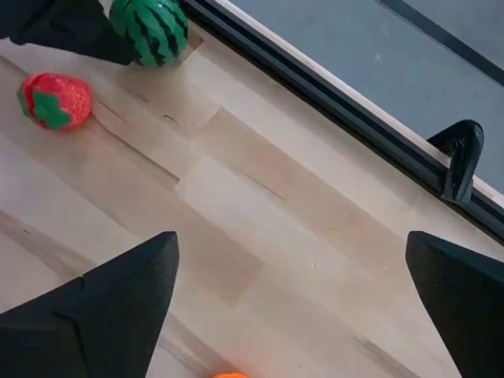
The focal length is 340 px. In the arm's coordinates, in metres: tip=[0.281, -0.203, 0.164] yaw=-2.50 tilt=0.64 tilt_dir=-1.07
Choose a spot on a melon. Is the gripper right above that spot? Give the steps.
Melon: pixel (149, 29)
Spot straight below the gripper: (261, 269)
Offset right in the picture ≈ -0.091 m
Offset up in the picture ≈ 0.172 m
Picture right, in the arm's axes = (cos(yaw), sin(yaw)) = (cos(-2.50), sin(-2.50)) = (-0.801, -0.598)
Picture up, in the arm's axes = (-sin(yaw), cos(yaw)) = (0.598, -0.801)
Move = offset right · picture right + offset up · picture up = -0.091 · (-0.801, -0.598) + 0.172 · (0.598, -0.801) = (0.176, -0.083) m
Target = tip + move = (0.281, -0.203) + (0.176, -0.083) = (0.457, -0.286) m
Distance to move = √(0.176² + (-0.083)²) = 0.195 m
Lined up (within 0.02 m)? 0.195 ≥ 0.02, so no
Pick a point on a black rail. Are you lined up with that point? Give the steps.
Black rail: pixel (357, 105)
Spot straight below the gripper: (261, 269)
Offset right in the picture ≈ 0.084 m
Offset up in the picture ≈ 0.144 m
Picture right, in the arm's axes = (cos(yaw), sin(yaw)) = (cos(-2.50), sin(-2.50)) = (-0.801, -0.598)
Picture up, in the arm's axes = (-sin(yaw), cos(yaw)) = (0.598, -0.801)
Move = offset right · picture right + offset up · picture up = 0.084 · (-0.801, -0.598) + 0.144 · (0.598, -0.801) = (0.019, -0.166) m
Target = tip + move = (0.281, -0.203) + (0.019, -0.166) = (0.300, -0.369) m
Distance to move = √(0.019² + (-0.166)²) = 0.167 m
Lined up (within 0.02 m)? 0.167 ≥ 0.02, so no
